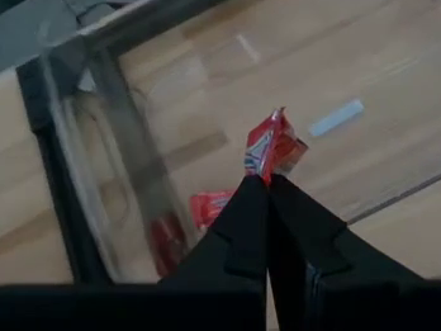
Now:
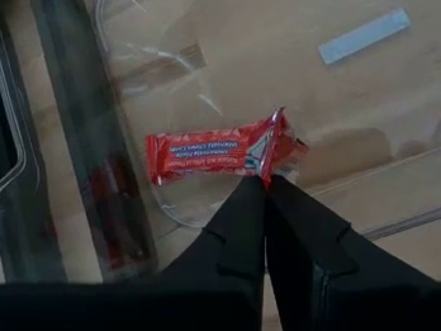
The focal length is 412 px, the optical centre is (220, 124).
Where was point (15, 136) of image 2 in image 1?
[87, 202]
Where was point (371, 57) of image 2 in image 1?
[342, 131]
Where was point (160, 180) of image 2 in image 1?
[203, 227]
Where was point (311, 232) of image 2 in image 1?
on the gripper
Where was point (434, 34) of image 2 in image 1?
[380, 114]
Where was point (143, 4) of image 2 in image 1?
[181, 102]
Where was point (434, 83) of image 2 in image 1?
[384, 145]
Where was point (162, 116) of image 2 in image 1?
[200, 180]
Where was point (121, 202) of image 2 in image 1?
[175, 244]
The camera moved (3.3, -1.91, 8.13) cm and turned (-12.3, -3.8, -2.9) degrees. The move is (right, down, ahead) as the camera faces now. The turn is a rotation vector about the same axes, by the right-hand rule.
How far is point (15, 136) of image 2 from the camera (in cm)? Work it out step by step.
Same point in image 1: (87, 202)
Lens distortion: small
Without the rotation = (87, 202) rotated by (12.3, 3.8, 2.9) degrees = (117, 106)
Disparity in x = 117 - 15 = 102 px
Pixels from centre = 117 - 220 = -103 px
Depth = (focal length * move right - pixels from centre * move ahead) / disparity = (412 * 3.3 - (-103) * 8.13) / 102 = (1359.6 - (-837.39)) / 102 = 2196.99 / 102 = 21.5 cm
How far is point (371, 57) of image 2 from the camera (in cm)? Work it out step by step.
Same point in image 1: (342, 131)
Lens distortion: small
Without the rotation = (342, 131) rotated by (12.3, 3.8, 2.9) degrees = (377, 48)
Disparity in y = 48 - 57 = -9 px, too small to triangulate
Depth: about 17.9 cm
